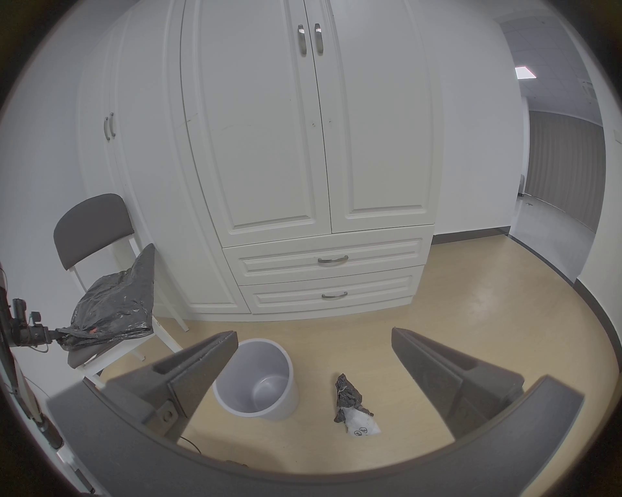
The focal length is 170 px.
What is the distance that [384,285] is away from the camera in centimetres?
68.0

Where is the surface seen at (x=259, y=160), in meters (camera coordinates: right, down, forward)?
(-0.148, -0.256, 0.435)

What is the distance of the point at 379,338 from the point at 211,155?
36.40 inches

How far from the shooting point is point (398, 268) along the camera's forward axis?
63.5cm

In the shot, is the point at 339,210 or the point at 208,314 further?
the point at 208,314

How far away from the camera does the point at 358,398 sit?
378 millimetres

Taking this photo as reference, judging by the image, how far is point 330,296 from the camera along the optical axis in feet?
2.289

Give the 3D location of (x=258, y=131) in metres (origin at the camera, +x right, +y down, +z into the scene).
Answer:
(-0.145, -0.326, 0.396)

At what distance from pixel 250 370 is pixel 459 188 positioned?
167.3cm

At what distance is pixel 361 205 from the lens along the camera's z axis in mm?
512

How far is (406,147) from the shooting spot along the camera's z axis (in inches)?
16.38

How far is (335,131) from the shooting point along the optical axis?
0.403 metres

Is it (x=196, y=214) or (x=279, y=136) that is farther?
(x=196, y=214)

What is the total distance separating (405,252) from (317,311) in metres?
0.458

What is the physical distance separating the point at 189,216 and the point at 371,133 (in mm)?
649

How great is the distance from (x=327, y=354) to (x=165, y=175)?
2.977 ft

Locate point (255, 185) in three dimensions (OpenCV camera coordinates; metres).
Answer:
(-0.165, -0.190, 0.473)

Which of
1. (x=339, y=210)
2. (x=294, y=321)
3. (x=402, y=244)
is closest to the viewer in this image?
(x=339, y=210)

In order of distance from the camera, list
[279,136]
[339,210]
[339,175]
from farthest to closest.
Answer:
[339,210] > [339,175] > [279,136]

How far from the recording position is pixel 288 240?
56.4cm

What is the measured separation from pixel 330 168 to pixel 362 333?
2.210 feet

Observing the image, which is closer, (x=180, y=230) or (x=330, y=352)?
(x=180, y=230)

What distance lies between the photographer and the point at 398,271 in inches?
25.36
